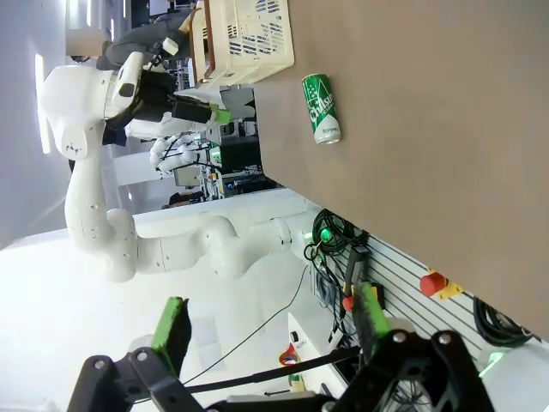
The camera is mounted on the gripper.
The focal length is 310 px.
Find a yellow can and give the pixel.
Not in the image.
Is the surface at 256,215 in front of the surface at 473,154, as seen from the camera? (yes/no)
No.
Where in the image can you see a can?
322,107
